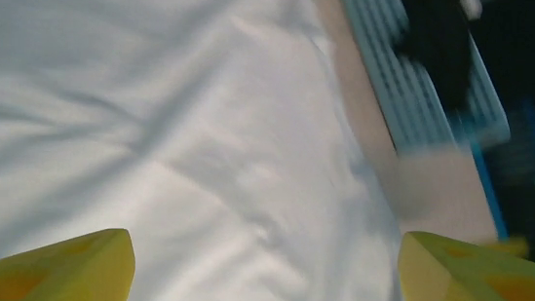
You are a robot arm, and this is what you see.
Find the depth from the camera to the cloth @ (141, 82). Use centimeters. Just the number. 31.2
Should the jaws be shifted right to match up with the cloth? no
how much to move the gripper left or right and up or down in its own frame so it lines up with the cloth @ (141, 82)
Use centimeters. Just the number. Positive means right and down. (-10.3, 4.8)
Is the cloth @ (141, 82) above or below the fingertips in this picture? above
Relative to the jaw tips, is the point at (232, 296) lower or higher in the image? lower
